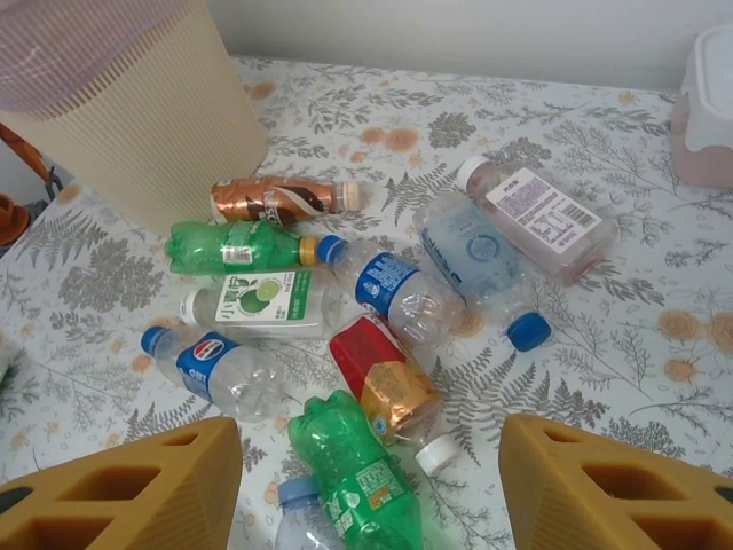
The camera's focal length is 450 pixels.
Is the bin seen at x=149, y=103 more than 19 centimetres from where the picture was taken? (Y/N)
Y
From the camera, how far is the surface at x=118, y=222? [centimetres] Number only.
60.9
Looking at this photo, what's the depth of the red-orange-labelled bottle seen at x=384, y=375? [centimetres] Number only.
34.6
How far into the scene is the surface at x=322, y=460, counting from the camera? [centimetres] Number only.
33.2
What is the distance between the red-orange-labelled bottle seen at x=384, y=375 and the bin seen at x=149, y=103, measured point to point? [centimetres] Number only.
32.9
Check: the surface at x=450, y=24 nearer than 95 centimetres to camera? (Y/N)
Y
